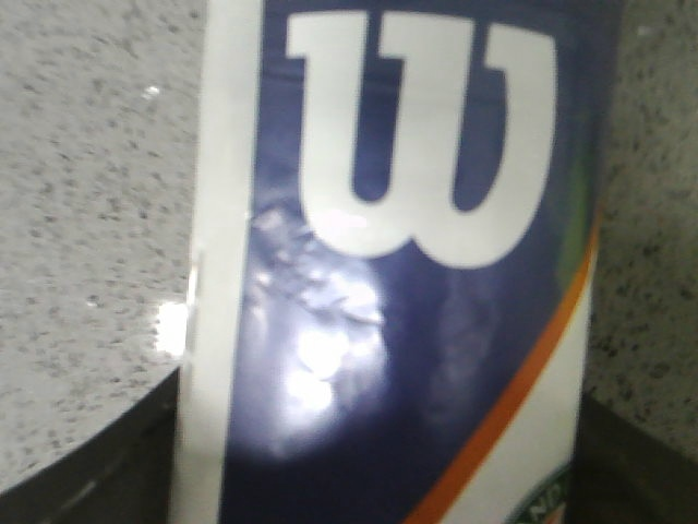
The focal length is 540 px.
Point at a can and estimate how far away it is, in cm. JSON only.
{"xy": [394, 239], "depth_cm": 7.4}
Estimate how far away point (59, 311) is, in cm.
16.9
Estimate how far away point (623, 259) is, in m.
0.14
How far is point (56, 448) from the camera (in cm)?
17.3
